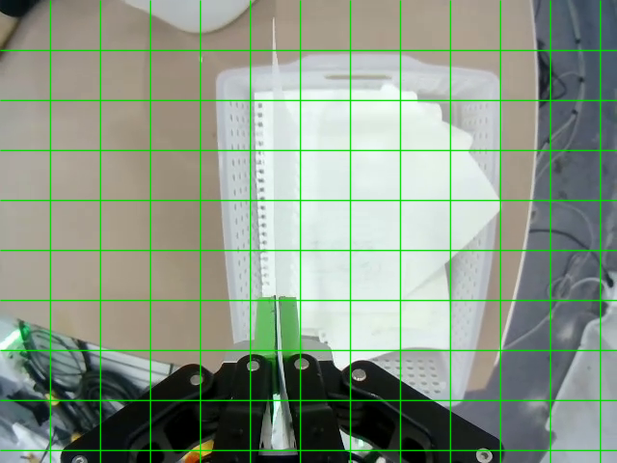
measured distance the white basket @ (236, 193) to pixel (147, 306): 21.5 cm
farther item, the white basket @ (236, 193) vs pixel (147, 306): pixel (147, 306)
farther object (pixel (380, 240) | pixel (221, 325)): pixel (221, 325)
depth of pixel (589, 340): 108.1 cm
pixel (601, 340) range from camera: 100.5 cm
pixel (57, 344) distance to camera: 63.6 cm
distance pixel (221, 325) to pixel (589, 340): 148.7 cm
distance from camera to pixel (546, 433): 132.0 cm
